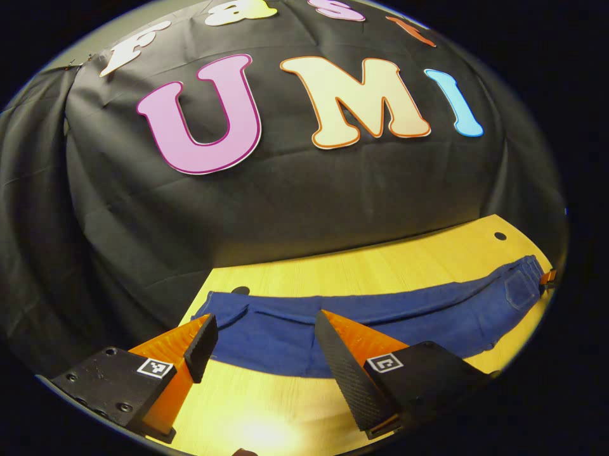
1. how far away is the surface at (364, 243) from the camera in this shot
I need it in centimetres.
About 58.0 cm.
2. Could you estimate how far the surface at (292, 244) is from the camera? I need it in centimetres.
About 55.1 cm.
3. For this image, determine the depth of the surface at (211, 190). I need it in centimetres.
About 44.3 cm.
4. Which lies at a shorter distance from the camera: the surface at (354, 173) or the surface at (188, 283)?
The surface at (354, 173).
